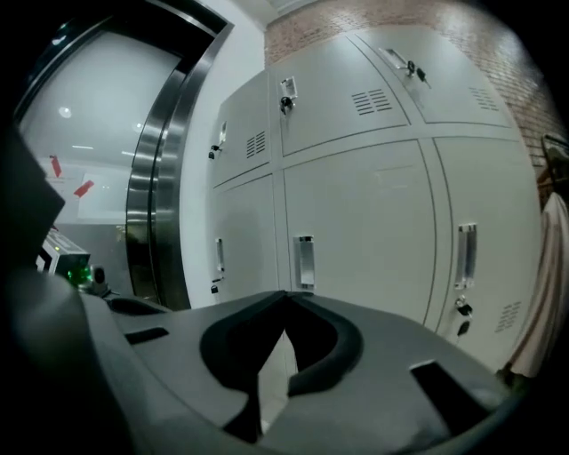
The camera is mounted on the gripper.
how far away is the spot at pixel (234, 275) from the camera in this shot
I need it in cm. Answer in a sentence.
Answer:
It's roughly 37.4 cm from the lens.
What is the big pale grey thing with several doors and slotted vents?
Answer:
It is a set of metal lockers.
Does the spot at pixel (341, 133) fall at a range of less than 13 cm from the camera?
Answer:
No.
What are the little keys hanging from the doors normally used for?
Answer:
Locking and unlocking the doors
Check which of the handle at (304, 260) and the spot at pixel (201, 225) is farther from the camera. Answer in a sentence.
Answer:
I think the spot at pixel (201, 225).
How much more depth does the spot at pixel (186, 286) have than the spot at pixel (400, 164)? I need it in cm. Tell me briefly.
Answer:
19.7 cm, approximately.
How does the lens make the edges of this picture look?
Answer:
Curved and dark, like a fisheye view
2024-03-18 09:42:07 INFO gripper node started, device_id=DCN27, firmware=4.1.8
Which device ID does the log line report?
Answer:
DCN27
